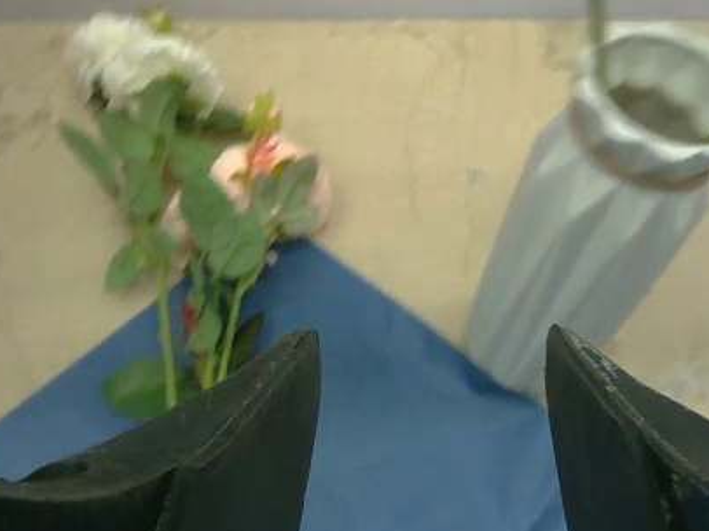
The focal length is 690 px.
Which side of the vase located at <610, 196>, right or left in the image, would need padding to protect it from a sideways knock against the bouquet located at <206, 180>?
left
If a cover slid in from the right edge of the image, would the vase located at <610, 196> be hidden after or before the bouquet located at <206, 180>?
before
